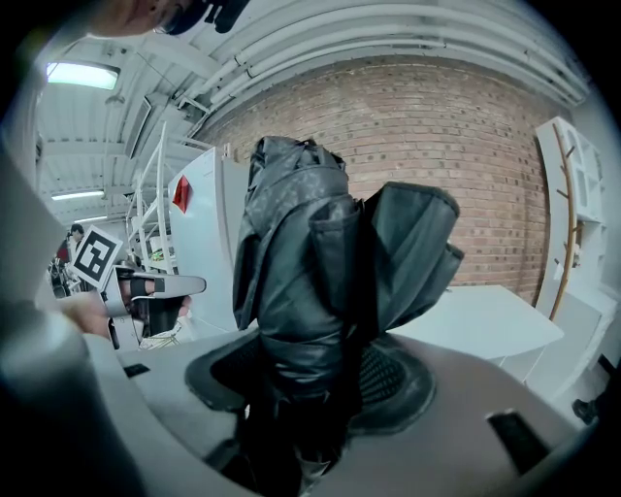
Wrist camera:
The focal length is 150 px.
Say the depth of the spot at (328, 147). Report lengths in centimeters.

85.0

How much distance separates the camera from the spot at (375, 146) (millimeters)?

746

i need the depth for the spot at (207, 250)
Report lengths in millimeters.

553

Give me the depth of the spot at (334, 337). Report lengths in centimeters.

5.5

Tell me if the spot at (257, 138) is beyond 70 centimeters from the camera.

Yes

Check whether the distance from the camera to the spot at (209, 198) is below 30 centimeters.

No

